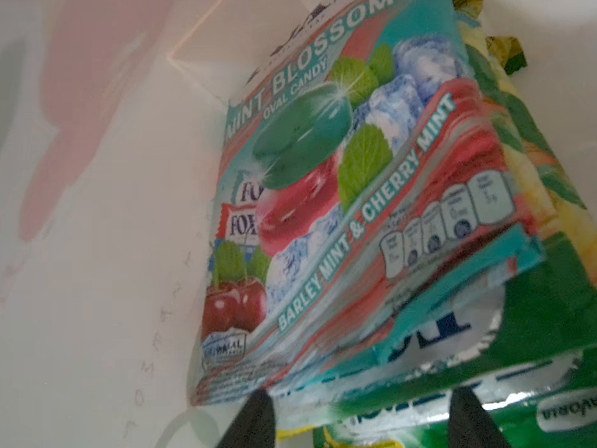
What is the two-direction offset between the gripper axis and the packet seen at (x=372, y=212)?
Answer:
0.005 m right / 0.019 m up
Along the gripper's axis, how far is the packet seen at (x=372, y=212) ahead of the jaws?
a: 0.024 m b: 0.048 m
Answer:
b
